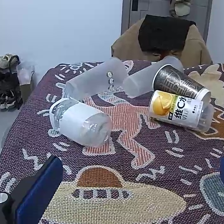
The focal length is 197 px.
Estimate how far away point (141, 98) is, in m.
0.52
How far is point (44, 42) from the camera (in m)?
1.68
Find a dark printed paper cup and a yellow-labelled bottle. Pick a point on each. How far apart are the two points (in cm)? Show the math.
Dark printed paper cup: at (180, 85), depth ≈ 46.8 cm
Yellow-labelled bottle: at (180, 112), depth ≈ 38.5 cm
Offset across the image ≈ 6.3 cm
Depth offset = 46.8 − 38.5 = 8.3 cm
Straight-line distance = √(offset across the image² + depth offset²) = √(6.3² + 8.3²) = 10.4 cm
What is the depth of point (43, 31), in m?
1.63
